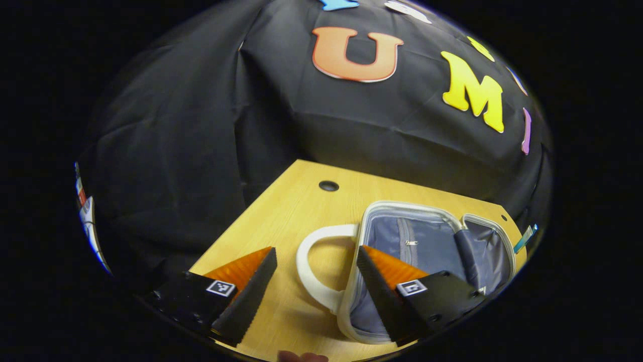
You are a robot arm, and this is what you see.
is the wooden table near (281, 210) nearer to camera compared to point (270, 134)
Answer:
yes
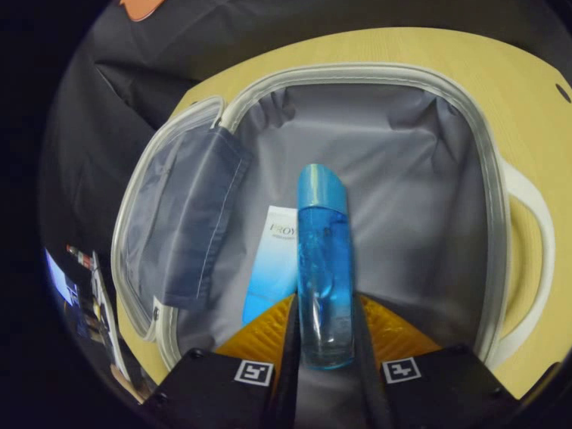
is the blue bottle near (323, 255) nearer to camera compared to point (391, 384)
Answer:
no
